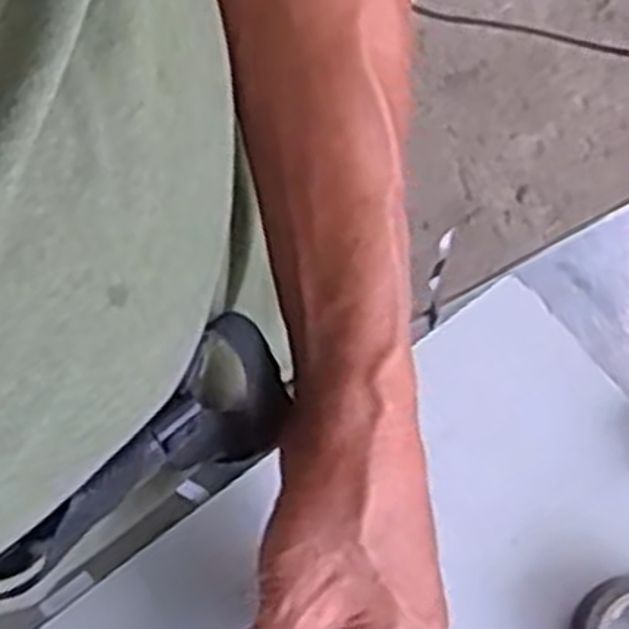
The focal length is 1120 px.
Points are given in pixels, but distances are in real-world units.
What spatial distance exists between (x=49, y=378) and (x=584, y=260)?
0.998ft

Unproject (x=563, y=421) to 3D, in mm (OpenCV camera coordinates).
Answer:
(106, 46, 484)

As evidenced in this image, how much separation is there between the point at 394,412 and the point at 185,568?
5.62 inches

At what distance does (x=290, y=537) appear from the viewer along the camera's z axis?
36.1cm

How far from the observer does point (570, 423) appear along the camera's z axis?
48.4cm

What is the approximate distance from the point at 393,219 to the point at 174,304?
0.308 ft

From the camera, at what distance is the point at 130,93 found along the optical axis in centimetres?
27.7

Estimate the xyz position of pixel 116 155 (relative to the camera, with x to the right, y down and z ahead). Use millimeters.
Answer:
(-49, -39, 273)

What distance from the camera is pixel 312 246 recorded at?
0.372 m

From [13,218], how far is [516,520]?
28.7 cm

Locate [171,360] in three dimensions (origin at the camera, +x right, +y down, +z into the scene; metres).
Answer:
(-0.040, 0.013, 0.307)

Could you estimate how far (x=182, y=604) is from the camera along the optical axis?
0.455 m

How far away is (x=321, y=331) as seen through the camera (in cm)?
37.1

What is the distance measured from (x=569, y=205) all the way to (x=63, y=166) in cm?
112.2

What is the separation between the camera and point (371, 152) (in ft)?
1.188

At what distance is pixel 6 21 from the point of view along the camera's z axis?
0.817 ft

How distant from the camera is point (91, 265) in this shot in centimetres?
27.4
